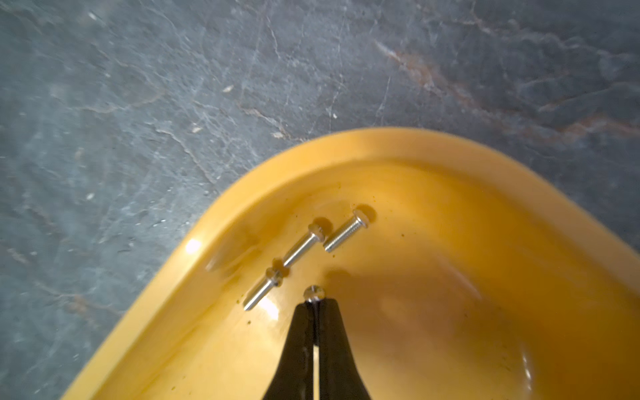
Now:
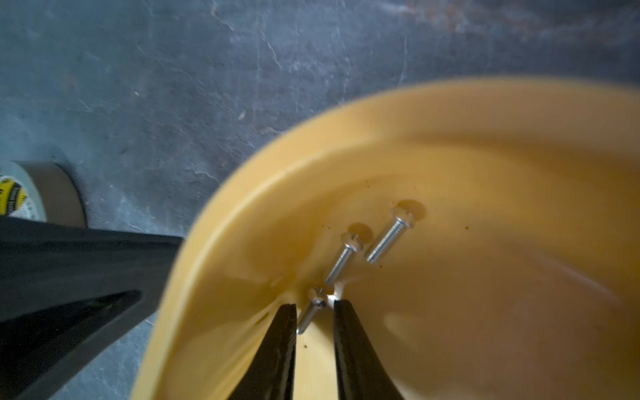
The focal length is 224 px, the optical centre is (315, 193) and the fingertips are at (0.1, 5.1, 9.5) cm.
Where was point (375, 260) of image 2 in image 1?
[331, 250]
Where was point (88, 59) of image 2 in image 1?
out of view
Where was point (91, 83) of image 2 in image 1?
out of view
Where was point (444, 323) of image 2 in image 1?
[371, 306]
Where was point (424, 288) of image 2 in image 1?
[362, 277]
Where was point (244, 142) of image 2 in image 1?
[225, 116]
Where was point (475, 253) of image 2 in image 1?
[403, 255]
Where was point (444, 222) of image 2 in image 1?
[388, 228]
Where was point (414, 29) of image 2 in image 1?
[397, 73]
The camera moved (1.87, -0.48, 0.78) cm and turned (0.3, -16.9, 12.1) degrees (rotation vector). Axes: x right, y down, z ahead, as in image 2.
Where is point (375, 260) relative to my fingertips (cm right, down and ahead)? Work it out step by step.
In image 1: (331, 250)
Lens distortion: small
Without the rotation = (331, 250) rotated by (-0.3, 16.9, -12.1) degrees = (414, 243)
Parallax in x = 414 - 375 = 39 px
Pixels from centre = 414 - 315 = 99 px
Depth = (focal length * move right - pixels from centre * move ahead) / parallax = (224 * 1.87 - 99 * 0.78) / 39 = (418.88 - 77.22) / 39 = 341.66 / 39 = 8.8 cm
Right of the camera: about 2.4 cm
Down from the camera: about 2.4 cm
Offset = (right, down, depth) - fingertips = (2.4, 2.4, 8.8) - (0.1, 5.1, 9.5) = (2.3, -2.7, -0.7) cm
Between the fingers? no
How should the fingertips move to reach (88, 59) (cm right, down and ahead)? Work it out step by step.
In image 1: out of view, so can't triangulate
Depth: about 15.1 cm
Right of the camera: about -15.3 cm
Down from the camera: about -8.4 cm
Offset = (right, down, depth) - fingertips = (-15.3, -8.4, 15.1) - (0.1, 5.1, 9.5) = (-15.4, -13.5, 5.6) cm
Between the fingers? no
